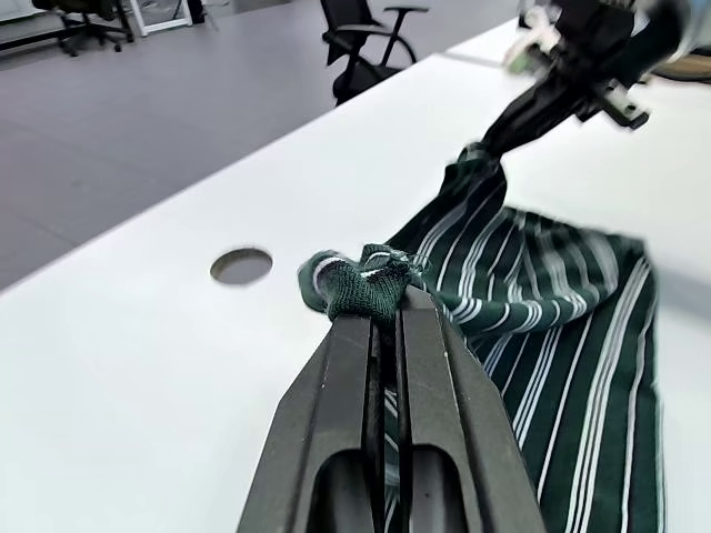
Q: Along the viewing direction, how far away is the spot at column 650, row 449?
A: Roughly 19.8 centimeters.
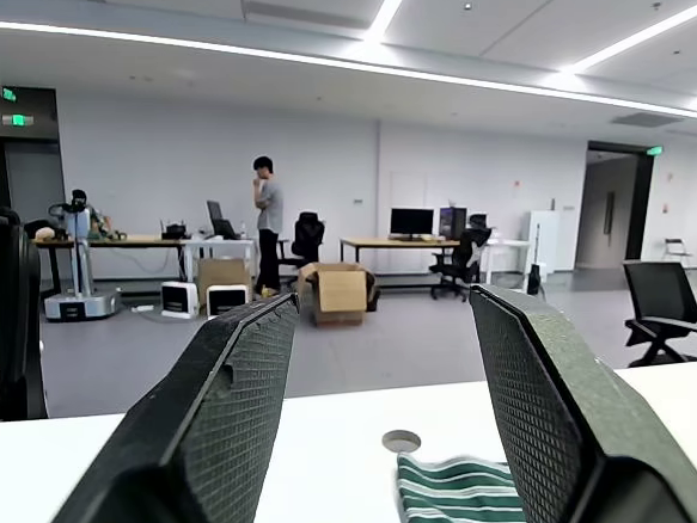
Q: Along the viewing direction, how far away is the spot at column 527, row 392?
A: Roughly 6.4 centimeters.
